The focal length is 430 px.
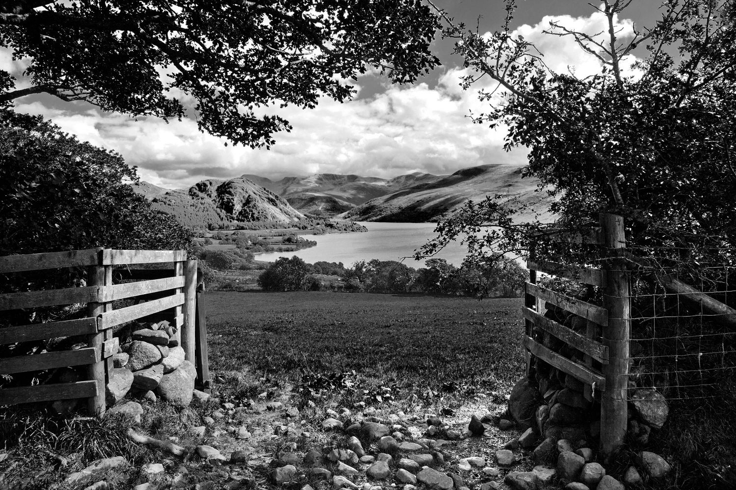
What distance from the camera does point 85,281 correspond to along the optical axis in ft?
24.3

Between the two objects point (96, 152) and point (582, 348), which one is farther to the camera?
point (96, 152)

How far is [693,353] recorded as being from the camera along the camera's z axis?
18.9 feet

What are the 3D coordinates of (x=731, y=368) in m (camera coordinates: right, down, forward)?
(4.82, 1.64, 5.70)

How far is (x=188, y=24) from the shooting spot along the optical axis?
864 cm

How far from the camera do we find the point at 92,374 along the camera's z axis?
6184mm

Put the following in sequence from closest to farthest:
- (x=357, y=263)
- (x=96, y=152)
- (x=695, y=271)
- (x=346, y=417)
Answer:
1. (x=695, y=271)
2. (x=346, y=417)
3. (x=96, y=152)
4. (x=357, y=263)

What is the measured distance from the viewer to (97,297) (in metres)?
6.19

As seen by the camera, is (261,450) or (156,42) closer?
(261,450)

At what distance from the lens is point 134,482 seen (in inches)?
202

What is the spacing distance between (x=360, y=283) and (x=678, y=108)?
45.6 m

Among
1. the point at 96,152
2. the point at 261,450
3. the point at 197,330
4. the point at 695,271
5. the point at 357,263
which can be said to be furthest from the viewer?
the point at 357,263

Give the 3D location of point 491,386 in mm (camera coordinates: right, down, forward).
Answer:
(2962, 3396, 10281)

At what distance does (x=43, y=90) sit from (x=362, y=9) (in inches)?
302

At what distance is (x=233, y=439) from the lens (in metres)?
7.05

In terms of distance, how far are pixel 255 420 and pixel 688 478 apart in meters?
6.55

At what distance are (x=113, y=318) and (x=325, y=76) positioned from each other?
623 cm

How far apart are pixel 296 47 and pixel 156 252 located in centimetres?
498

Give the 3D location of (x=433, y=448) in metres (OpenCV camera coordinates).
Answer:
(1.03, 3.21, 6.78)

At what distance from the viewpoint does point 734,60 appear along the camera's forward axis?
5.80m

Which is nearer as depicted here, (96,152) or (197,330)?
(197,330)

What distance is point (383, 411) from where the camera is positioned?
8.53 meters

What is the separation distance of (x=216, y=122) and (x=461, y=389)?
857cm
